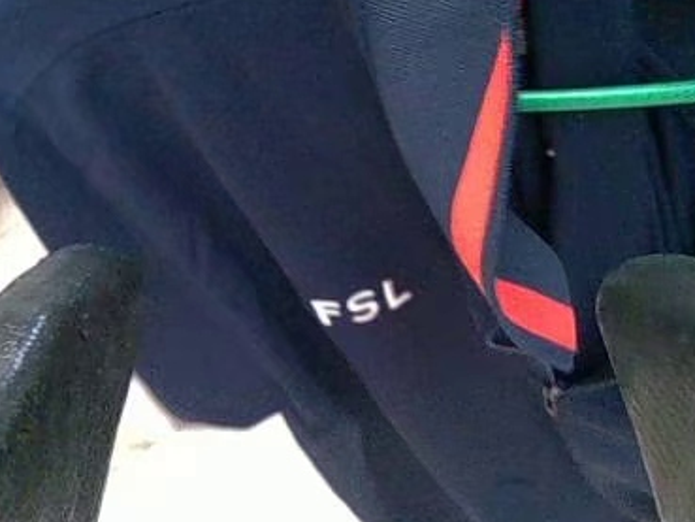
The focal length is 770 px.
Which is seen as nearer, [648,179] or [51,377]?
[51,377]

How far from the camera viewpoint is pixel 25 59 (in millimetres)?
186

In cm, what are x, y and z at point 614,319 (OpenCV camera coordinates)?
(3.5, 0.8, 10.2)

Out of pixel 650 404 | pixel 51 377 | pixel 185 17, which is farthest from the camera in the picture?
pixel 185 17

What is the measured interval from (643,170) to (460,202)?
0.06 metres

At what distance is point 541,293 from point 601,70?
2.11 inches

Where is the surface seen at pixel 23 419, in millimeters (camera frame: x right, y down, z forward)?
(-27, 13, 63)

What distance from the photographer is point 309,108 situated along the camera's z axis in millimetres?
186

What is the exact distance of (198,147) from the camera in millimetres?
201

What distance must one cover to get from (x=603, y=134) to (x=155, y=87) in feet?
0.35

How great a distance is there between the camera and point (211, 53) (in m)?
0.17

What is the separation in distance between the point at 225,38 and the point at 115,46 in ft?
0.09

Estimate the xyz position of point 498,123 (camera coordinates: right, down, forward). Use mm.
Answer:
(28, -25, 140)

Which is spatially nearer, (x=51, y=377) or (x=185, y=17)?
(x=51, y=377)

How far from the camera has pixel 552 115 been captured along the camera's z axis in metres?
0.17

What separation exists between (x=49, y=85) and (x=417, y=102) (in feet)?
0.32

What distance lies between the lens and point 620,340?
10.0 cm

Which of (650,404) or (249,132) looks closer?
(650,404)

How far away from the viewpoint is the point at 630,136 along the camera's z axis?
0.18 m

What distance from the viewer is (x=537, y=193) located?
0.19 m

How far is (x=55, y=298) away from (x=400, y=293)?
0.18 metres

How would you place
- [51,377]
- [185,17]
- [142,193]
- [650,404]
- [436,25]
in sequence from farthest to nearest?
[142,193] > [185,17] > [436,25] > [650,404] > [51,377]

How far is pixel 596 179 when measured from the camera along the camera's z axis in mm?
184
